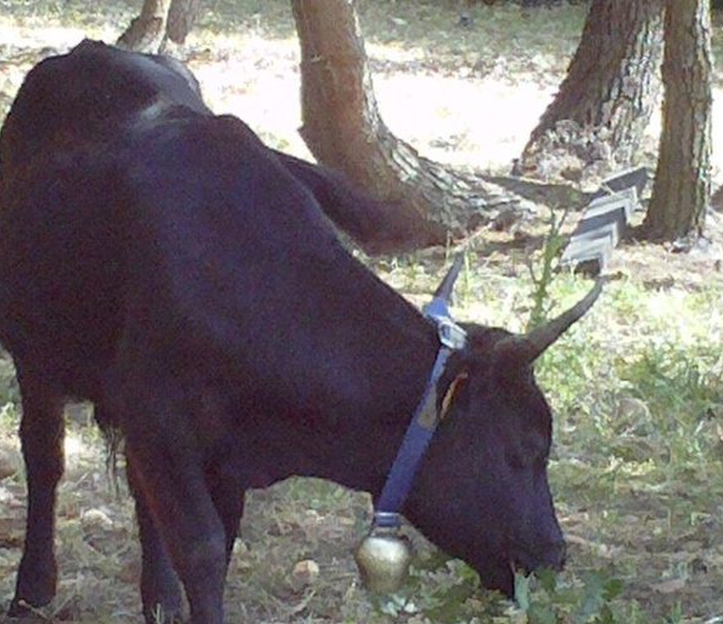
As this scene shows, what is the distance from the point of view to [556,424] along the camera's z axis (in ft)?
40.6

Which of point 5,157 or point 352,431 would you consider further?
point 5,157

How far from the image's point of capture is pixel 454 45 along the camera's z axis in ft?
114

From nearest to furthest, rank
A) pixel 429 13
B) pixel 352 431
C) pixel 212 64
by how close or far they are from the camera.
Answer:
1. pixel 352 431
2. pixel 212 64
3. pixel 429 13

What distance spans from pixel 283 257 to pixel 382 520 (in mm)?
626

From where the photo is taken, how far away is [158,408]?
767 centimetres

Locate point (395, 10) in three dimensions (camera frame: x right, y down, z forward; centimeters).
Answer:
(39, -352, 4181)

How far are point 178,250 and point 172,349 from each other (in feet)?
0.75

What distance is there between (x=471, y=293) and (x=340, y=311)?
7653 millimetres

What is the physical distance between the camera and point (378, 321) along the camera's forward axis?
7.68 m

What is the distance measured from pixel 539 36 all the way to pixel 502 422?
97.4 ft

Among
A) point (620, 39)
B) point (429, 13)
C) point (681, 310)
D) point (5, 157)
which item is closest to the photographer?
point (5, 157)

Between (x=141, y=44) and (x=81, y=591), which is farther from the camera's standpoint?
(x=141, y=44)

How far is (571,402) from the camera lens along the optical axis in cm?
1265

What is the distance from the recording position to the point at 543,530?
7801 millimetres

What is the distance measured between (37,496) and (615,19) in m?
11.7

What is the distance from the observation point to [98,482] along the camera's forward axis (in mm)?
11222

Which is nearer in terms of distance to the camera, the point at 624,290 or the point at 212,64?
the point at 624,290

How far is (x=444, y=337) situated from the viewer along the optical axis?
7563 millimetres

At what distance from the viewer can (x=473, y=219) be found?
684 inches

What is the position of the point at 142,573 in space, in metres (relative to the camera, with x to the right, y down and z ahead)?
(-0.55, 0.66, 9.04)

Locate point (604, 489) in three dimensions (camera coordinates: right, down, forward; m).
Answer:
(0.76, 0.56, 11.25)

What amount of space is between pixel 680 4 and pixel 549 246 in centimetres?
565
